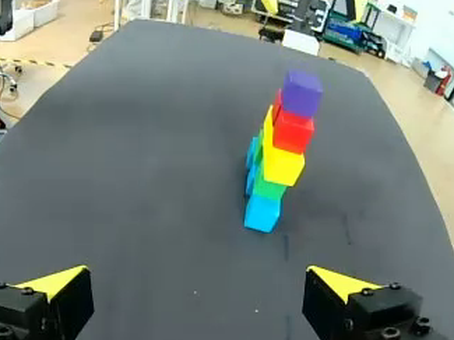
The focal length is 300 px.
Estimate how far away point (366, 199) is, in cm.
36.8
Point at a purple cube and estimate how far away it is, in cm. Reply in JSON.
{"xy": [301, 93], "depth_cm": 24.3}
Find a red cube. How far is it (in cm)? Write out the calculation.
Location: (294, 129)
Edges: (286, 150), (297, 117)
Size in the image = sqrt((297 - 286)^2 + (150 - 117)^2) = 35 px
Actual size ≈ 3.2 cm
Distance from the camera = focal length * actual size / size in the image = 300 * 3.2 / 35 = 27.4 cm
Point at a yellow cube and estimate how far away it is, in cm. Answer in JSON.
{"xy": [285, 164], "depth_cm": 26.2}
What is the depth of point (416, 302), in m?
0.061
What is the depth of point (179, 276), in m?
0.255
